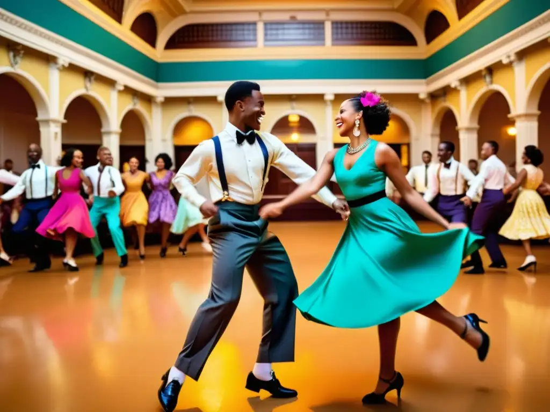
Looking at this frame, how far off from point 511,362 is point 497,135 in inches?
605

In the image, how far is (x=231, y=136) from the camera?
2615 millimetres

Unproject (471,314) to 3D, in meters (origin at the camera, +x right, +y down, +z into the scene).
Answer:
(1.00, 0.55, 2.63)

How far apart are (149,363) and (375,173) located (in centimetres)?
180

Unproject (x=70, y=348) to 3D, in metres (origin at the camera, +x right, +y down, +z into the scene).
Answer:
(-1.38, 0.96, 3.50)

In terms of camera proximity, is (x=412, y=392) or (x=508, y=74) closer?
(x=412, y=392)

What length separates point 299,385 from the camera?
277 cm

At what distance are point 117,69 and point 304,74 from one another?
5.54m

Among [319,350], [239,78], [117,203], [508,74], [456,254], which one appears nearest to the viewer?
[456,254]

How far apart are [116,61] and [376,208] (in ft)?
36.2

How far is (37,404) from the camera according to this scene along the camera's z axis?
255 centimetres

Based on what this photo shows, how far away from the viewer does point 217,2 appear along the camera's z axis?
15.1 m

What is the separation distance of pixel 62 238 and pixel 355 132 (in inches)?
216

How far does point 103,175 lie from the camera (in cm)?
735

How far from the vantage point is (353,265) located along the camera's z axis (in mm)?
2533

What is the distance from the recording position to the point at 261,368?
266cm

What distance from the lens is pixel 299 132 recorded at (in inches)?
661

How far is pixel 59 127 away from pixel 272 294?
887cm

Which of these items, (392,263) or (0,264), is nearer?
(392,263)

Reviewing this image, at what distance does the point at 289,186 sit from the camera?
54.1 ft

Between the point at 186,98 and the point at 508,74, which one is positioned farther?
the point at 186,98

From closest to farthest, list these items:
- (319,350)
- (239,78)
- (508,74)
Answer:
1. (319,350)
2. (508,74)
3. (239,78)

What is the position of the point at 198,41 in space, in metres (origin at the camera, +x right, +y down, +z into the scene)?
(-2.26, -4.91, 15.45)
